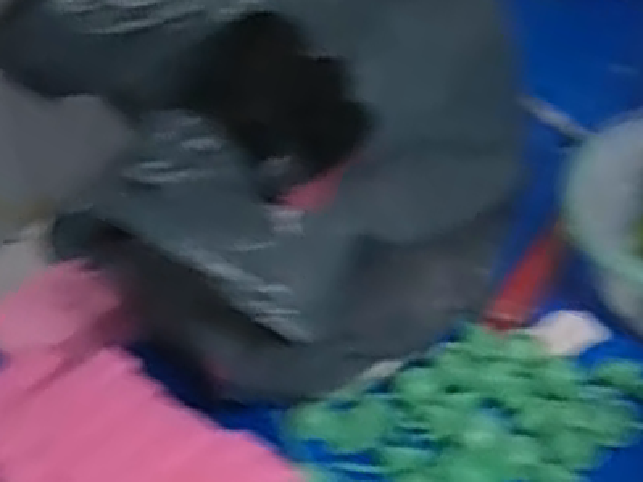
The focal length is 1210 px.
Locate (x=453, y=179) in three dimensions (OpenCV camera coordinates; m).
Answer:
(0.053, -0.025, 0.484)

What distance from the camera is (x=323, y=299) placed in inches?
17.01

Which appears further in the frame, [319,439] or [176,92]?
[176,92]

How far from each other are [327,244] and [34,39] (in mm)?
186

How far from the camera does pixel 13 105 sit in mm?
1727

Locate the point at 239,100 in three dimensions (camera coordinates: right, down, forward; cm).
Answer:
(-4.5, -7.6, 65.7)

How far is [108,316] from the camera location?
569 mm

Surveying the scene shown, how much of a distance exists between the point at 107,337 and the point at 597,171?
0.805 feet

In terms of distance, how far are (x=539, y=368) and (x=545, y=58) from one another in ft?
1.157

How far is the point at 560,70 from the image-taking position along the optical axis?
2.750 feet

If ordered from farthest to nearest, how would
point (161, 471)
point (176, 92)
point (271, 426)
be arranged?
point (176, 92)
point (271, 426)
point (161, 471)

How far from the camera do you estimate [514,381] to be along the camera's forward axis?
1.769 feet

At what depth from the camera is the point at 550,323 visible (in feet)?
1.884

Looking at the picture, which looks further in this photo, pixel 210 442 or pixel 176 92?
pixel 176 92

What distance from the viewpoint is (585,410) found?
52.5 centimetres

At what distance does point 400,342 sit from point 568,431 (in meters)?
0.085

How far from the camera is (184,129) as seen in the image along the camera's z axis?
550mm

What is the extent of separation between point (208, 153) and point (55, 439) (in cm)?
14.1

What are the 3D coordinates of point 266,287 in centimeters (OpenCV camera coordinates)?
(-1.9, 1.6, 42.1)

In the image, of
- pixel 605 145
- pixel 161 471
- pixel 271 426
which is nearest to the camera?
pixel 161 471

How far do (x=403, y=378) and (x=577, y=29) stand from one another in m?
0.380

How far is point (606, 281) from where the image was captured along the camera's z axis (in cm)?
56.2

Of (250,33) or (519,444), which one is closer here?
(519,444)
